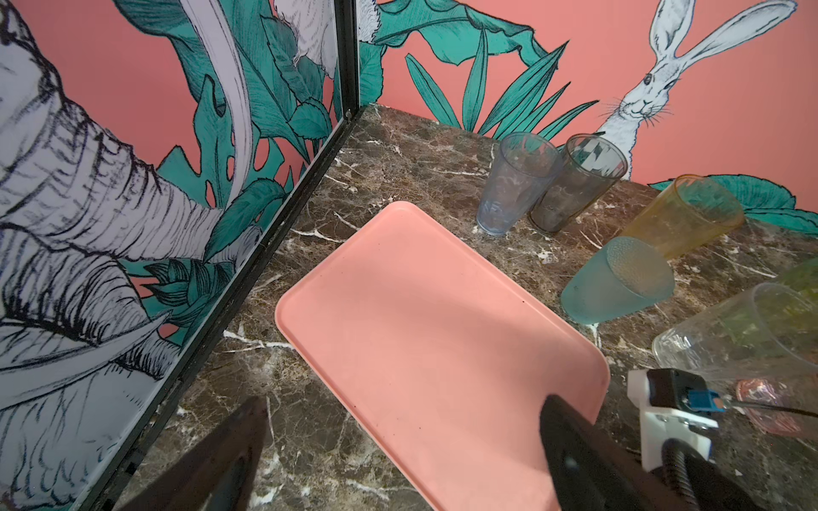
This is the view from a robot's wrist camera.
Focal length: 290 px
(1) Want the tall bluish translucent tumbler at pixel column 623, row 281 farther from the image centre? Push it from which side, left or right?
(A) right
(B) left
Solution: B
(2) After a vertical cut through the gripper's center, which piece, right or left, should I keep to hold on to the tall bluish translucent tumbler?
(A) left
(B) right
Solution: B
